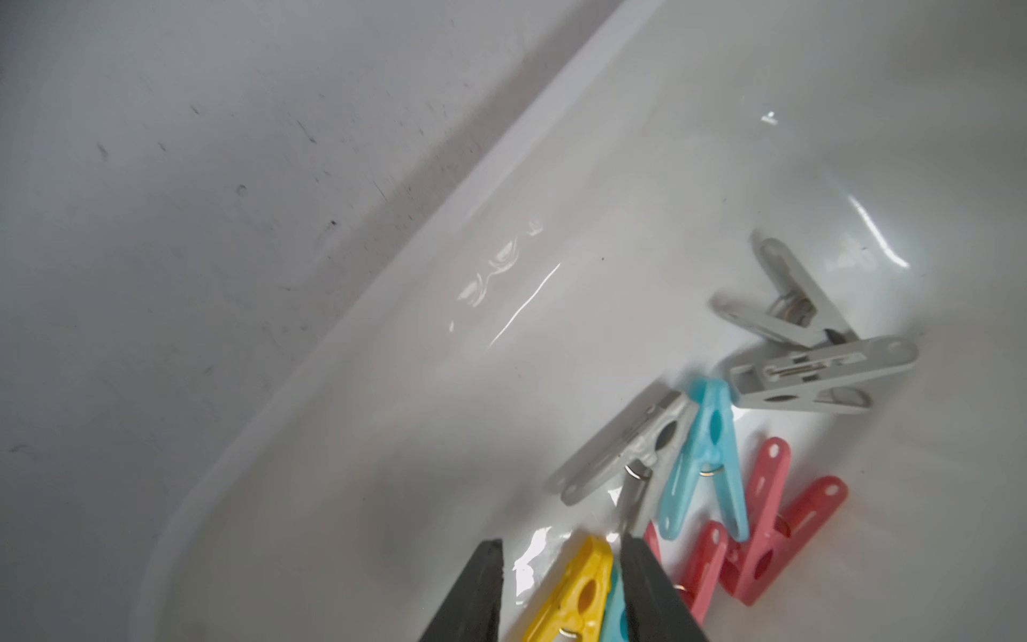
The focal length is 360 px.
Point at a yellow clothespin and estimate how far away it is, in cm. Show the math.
Location: (572, 609)
Opposite edges: (557, 586), (603, 615)
Apparent size = √((603 − 557)² + (615 − 586)²) = 54 px
True size ≈ 1.9 cm
Depth = focal length × true size / apparent size = 360 × 1.9 / 54 = 12.7 cm
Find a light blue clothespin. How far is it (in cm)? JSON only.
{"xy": [707, 458], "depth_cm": 13.2}
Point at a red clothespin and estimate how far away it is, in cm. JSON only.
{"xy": [782, 531], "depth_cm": 13.8}
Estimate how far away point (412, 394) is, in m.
0.13
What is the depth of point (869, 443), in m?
0.14
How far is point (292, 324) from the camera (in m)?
0.14
